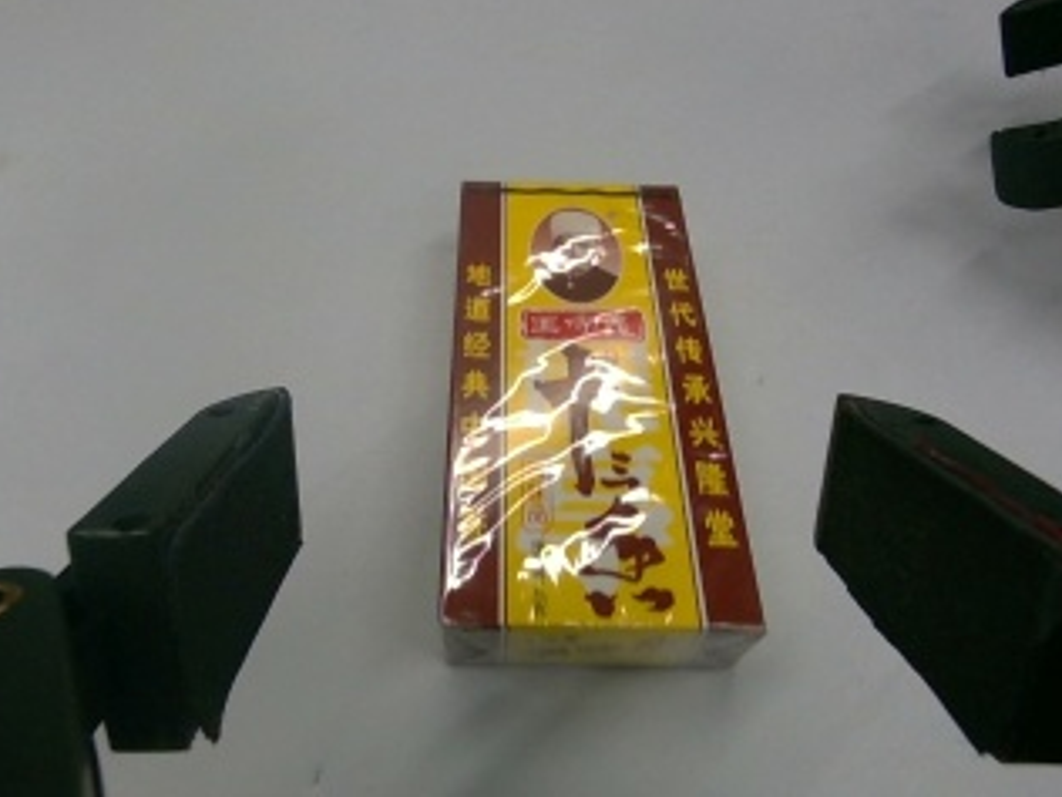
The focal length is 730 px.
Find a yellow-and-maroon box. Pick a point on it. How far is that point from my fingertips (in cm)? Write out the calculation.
Where the fingertips would meet: pixel (549, 442), depth ≈ 11.4 cm
Yellow-and-maroon box: pixel (593, 422), depth ≈ 20.4 cm
Forward = object depth − fingertip depth = 20.4 − 11.4 = 9.0 cm
Right of the fingertips ≈ 2.0 cm
Down from the fingertips ≈ 0.0 cm
Distance = √(forward² + right² + down²) = √(9.0² + 2.0² + 0.0²) = 9.2 cm
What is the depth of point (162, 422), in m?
0.23
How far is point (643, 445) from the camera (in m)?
0.20
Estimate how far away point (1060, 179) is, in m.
0.24
